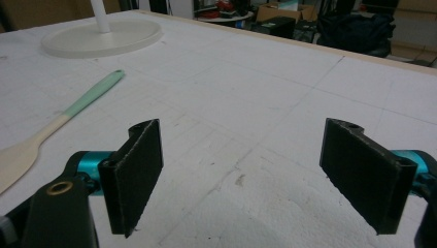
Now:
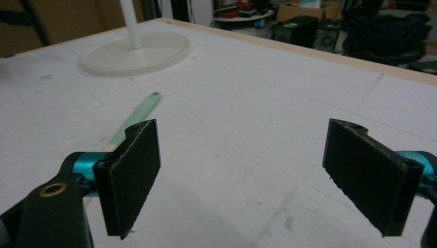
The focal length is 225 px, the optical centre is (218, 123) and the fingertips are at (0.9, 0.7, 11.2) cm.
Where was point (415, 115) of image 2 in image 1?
[370, 88]
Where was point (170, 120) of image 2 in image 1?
[131, 94]
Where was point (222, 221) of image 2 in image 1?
[173, 180]
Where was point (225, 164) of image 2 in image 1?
[182, 131]
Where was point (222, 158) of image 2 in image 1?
[180, 126]
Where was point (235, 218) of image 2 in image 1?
[186, 177]
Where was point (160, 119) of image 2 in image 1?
[121, 93]
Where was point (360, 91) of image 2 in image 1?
[321, 70]
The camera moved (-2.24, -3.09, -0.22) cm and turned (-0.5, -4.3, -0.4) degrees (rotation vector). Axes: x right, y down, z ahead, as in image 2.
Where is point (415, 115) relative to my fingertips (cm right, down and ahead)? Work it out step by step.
Same point in image 1: (370, 88)
Lens distortion: small
Without the rotation = (370, 88) rotated by (0.5, 4.3, 0.4) degrees = (396, 85)
Disparity in y = 85 - 115 = -30 px
Pixels from centre = 85 - 123 = -38 px
Depth = (focal length * move down - pixels from centre * move ahead) / disparity = (225 * (-3.09) - (-38) * (-0.22)) / (-30) = (-695.25 - 8.36) / (-30) = -703.61 / (-30) = 23.5 cm
Right of the camera ≈ 20.9 cm
Down from the camera ≈ -0.9 cm
Offset = (right, down, depth) - fingertips = (20.9, -0.9, 23.5) - (0.9, 0.7, 11.2) = (20.0, -1.6, 12.3) cm
Is that point where the fingertips would close? no
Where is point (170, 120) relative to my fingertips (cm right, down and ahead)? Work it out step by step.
Same point in image 1: (131, 94)
Lens distortion: small
Without the rotation = (131, 94) rotated by (0.5, 4.3, 0.4) degrees = (150, 92)
Disparity in y = 92 - 120 = -28 px
Pixels from centre = 92 - 123 = -31 px
Depth = (focal length * move down - pixels from centre * move ahead) / disparity = (225 * (-3.09) - (-31) * (-0.22)) / (-28) = (-695.25 - 6.82) / (-28) = -702.07 / (-28) = 25.1 cm
Right of the camera = (x - centre x) * depth / focal length = (170 - 218) * 25.1 / 225 = -5.4 cm
Down from the camera = (y - centre y) * depth / focal length = (120 - 123) * 25.1 / 225 = -0.3 cm
Offset = (right, down, depth) - fingertips = (-5.4, -0.3, 25.1) - (0.9, 0.7, 11.2) = (-6.3, -1.0, 13.9) cm
Is that point where the fingertips would close? no
